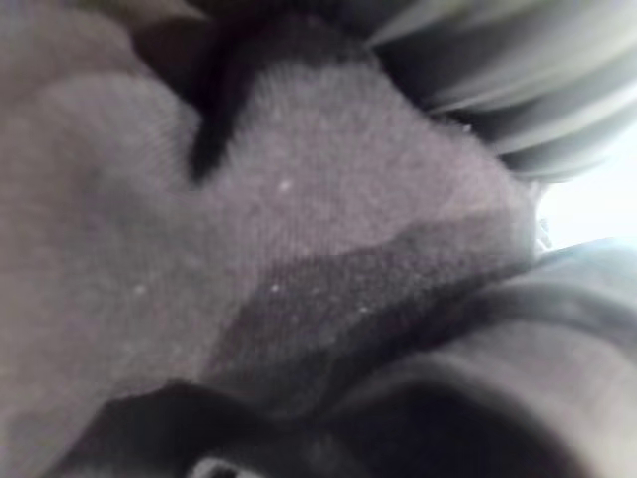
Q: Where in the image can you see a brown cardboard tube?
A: I'd need a view that shows the brown cardboard tube, and this one doesn't.
Q: Point to any dark fabric, then give the depth in cm.
A: <249, 249>, 6.6 cm
